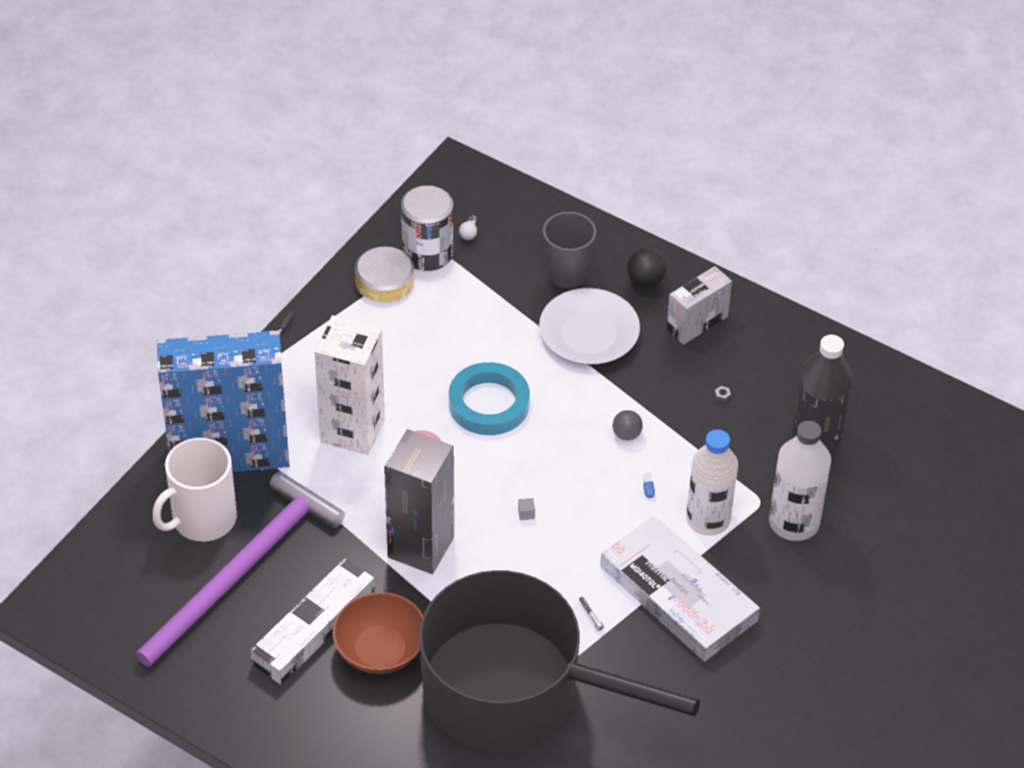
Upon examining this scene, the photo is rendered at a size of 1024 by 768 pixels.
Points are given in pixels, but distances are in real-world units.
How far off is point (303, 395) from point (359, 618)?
398 millimetres

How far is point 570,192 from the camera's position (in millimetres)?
4758

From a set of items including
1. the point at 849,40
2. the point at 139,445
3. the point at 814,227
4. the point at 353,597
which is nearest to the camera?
the point at 353,597

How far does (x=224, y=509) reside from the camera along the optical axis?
3.408m

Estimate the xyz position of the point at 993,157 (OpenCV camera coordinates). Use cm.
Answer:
(90.2, -42.4, 483.4)

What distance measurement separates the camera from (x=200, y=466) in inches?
135.69

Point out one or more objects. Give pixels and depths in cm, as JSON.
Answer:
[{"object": "mug", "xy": [198, 490], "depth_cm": 335.3}]

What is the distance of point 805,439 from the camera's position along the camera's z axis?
3.320 metres

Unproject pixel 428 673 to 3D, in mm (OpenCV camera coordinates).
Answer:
(-103, 358, 3192)

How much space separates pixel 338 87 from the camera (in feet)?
16.166

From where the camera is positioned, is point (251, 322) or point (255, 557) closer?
point (255, 557)

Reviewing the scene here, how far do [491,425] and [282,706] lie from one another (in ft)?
1.693

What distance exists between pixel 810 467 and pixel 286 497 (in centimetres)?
70.3

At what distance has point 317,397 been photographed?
3.473m

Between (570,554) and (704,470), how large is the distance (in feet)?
0.716

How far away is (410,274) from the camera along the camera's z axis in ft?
12.161

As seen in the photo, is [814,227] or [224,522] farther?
[814,227]

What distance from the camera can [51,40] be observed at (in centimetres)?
499.9
